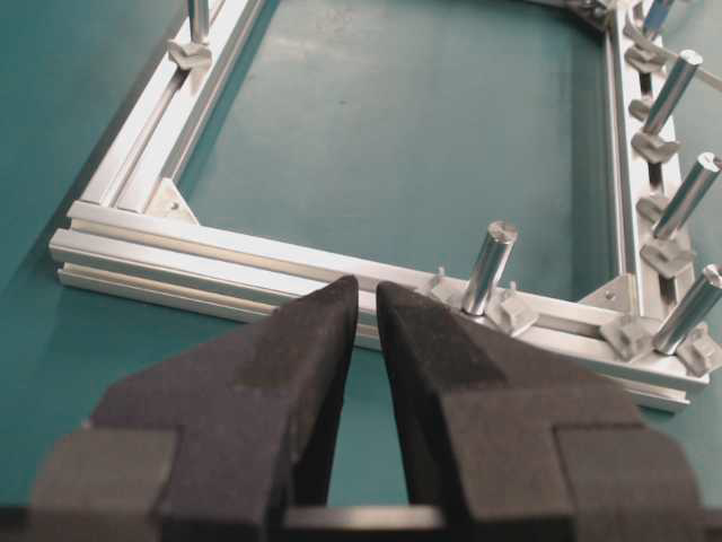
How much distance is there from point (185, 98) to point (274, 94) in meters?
0.065

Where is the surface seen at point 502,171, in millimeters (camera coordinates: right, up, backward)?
(92, 57, -427)

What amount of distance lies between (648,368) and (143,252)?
236 millimetres

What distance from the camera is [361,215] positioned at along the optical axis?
0.395m

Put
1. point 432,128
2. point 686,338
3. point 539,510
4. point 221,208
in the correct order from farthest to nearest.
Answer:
point 432,128 > point 221,208 > point 686,338 > point 539,510

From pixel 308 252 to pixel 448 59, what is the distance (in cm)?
21.8

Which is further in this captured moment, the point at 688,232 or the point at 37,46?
the point at 37,46

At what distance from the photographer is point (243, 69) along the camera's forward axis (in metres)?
0.462

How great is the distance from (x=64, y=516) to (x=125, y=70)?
1.397ft

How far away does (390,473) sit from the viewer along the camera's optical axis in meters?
0.305

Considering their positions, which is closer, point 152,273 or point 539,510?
point 539,510

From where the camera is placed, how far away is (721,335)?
1.217 feet

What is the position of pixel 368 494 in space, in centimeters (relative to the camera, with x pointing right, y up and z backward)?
(0.8, -9.5, -30.0)

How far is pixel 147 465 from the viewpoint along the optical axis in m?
0.070

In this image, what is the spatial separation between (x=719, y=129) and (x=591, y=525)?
18.84 inches

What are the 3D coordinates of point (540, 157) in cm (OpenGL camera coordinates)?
(11.7, 6.6, -43.8)

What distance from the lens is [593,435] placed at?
7.4 centimetres

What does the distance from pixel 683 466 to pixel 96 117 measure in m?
0.409

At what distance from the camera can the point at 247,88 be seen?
451 millimetres

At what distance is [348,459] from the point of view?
0.308 meters

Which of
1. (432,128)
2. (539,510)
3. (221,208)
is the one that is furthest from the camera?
(432,128)

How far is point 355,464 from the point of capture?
1.006ft

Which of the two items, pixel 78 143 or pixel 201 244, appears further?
pixel 78 143
